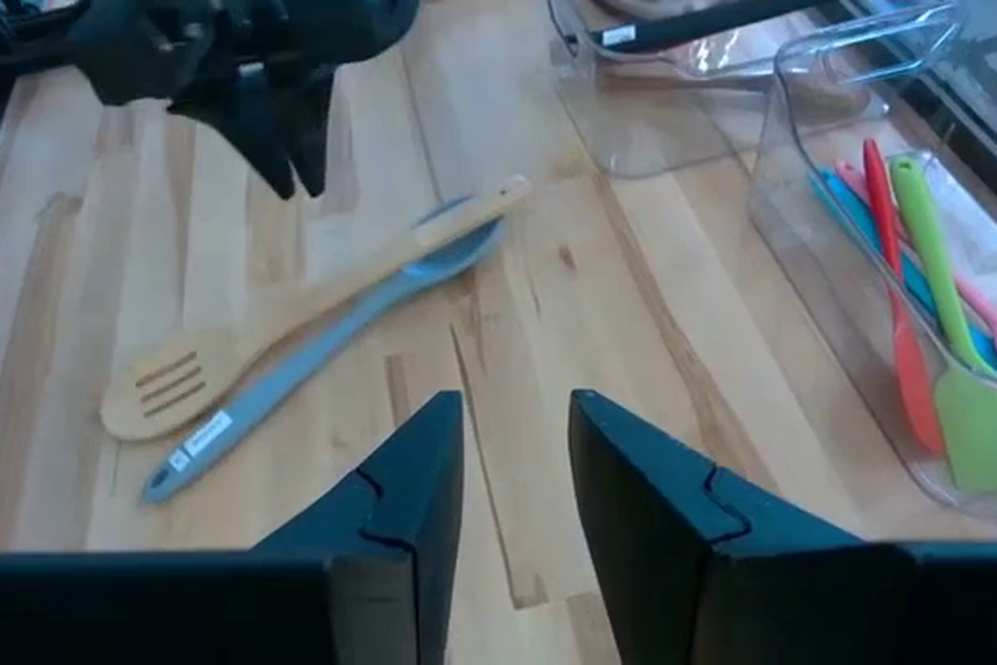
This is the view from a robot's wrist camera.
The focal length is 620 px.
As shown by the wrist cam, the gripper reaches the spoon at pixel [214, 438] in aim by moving down.
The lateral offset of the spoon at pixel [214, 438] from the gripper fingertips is 156 mm to the left.
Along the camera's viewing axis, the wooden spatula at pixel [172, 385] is 388 mm out.
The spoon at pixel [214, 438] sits 355 mm from the camera.
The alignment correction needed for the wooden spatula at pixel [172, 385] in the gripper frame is 196 mm to the left and 121 mm down.
